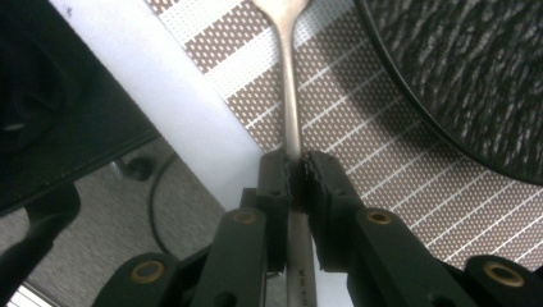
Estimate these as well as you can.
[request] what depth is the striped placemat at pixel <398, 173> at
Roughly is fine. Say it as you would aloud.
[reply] Twelve centimetres.
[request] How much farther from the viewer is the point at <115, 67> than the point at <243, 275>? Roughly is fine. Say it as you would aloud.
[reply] Four centimetres.
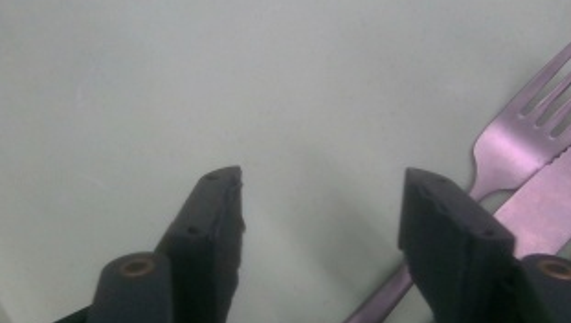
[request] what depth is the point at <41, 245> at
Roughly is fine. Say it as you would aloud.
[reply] Fifteen centimetres.
